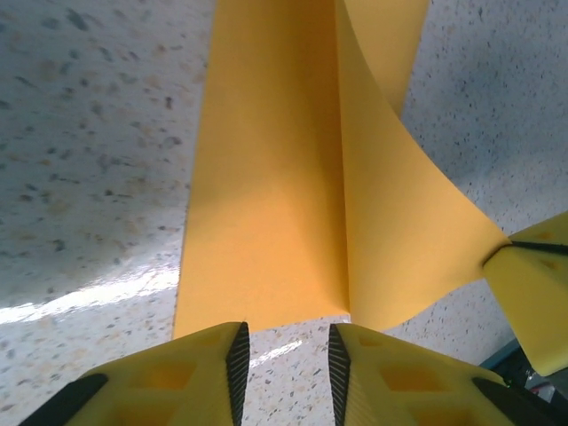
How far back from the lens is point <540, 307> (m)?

0.111 meters.

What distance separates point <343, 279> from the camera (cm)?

17.9 centimeters.

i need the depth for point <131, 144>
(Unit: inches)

4.1 inches.

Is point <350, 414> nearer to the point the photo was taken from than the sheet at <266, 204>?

Yes.

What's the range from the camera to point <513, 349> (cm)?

38.6 centimeters.

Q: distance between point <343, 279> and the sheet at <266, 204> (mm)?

67 millimeters.

